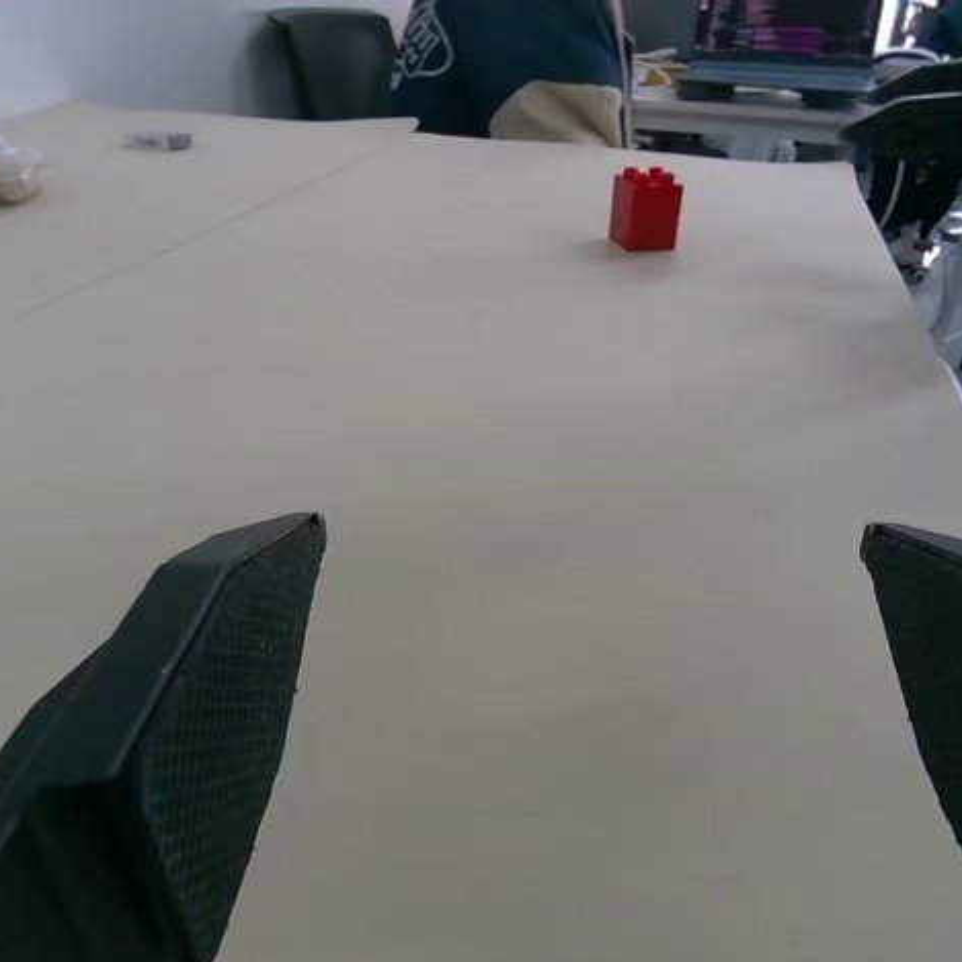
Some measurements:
**What distance separates the red cube @ column 647, row 195 from the camera? No need to be exact. Spell it out.**
forty-four centimetres

**In the real world, how wide is the red cube @ column 647, row 195? No need to be exact. Spell it out.**
four centimetres

